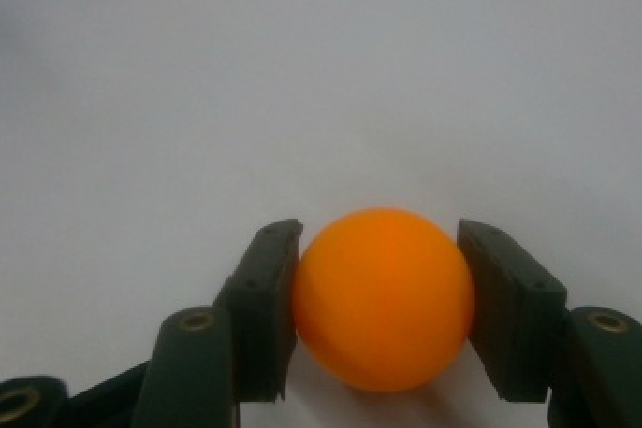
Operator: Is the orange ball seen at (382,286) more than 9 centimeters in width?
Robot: No
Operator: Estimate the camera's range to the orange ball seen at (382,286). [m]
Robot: Approx. 0.076 meters
